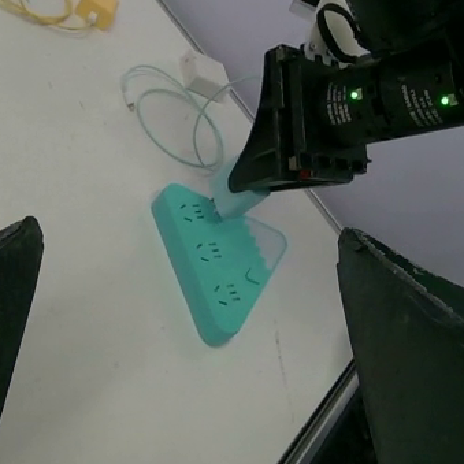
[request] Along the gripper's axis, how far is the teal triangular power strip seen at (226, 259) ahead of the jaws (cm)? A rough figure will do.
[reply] 17cm
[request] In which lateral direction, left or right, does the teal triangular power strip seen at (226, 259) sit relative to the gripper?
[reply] Right
